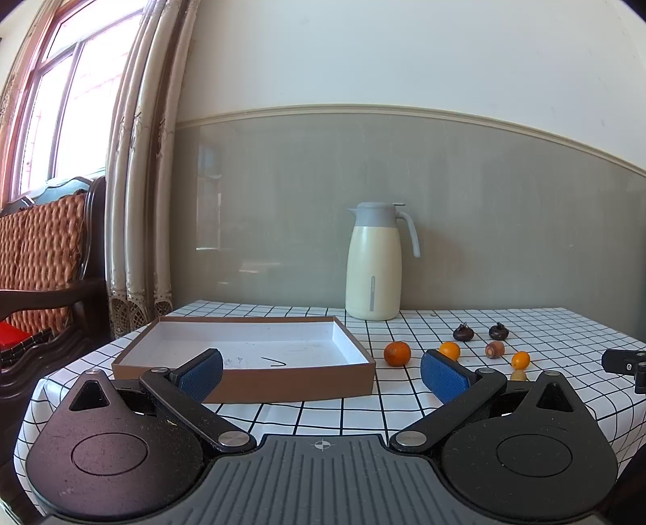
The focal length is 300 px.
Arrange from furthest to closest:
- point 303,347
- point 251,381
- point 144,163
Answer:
point 144,163
point 303,347
point 251,381

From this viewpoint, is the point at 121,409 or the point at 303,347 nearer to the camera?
the point at 121,409

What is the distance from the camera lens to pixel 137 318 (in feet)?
2.387

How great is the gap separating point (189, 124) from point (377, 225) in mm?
671

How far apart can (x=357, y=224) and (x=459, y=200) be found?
0.321 m

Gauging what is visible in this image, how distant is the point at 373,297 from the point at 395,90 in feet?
2.000

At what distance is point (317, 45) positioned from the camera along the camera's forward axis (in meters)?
0.746

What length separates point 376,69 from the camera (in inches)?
29.30

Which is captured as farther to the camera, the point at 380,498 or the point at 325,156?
the point at 325,156

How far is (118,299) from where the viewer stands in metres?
0.714

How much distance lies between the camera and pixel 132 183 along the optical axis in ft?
2.233

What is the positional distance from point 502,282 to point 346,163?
22.28 inches

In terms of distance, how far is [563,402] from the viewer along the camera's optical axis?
65mm

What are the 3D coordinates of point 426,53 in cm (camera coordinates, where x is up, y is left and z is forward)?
(71.7, -32.9, 72.0)

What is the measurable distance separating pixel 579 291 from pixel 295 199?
3.236 feet

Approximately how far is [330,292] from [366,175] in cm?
33.6

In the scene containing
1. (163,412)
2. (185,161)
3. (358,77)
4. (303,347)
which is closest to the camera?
(163,412)

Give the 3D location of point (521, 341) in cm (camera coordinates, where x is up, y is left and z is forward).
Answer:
(-12.9, -41.1, 52.1)

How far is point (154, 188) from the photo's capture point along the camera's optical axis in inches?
29.29

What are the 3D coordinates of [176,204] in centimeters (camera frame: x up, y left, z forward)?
(23.0, 45.0, 83.4)

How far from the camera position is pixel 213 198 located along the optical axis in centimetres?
82.5

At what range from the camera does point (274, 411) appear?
32.2 centimetres

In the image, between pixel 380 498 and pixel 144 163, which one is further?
pixel 144 163
